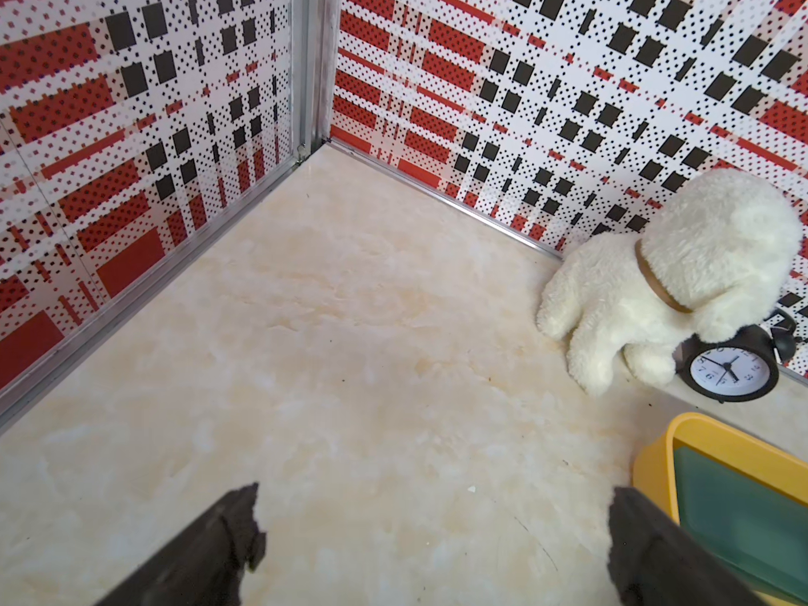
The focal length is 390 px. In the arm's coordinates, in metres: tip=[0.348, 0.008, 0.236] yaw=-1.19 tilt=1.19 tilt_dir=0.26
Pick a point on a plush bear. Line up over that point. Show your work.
Plush bear: pixel (672, 282)
Going straight down, the gripper lands at: (331, 593)
Gap right in the image ≈ 0.246 m
Gap up in the image ≈ 0.199 m
Image right, in the arm's axes = (cos(yaw), sin(yaw)) = (cos(-1.19), sin(-1.19)) = (0.372, -0.928)
Image up, in the arm's axes = (-sin(yaw), cos(yaw)) = (0.928, 0.372)
Move = gap right * image right + gap up * image up = 0.246 * (0.372, -0.928) + 0.199 * (0.928, 0.372) = (0.276, -0.154) m
Goal = tip + move = (0.348, 0.008) + (0.276, -0.154) = (0.624, -0.146) m
Length of the move = sqrt(0.276^2 + (-0.154)^2) = 0.316 m
Lined up already (within 0.02 m)? 0.316 >= 0.02, so no
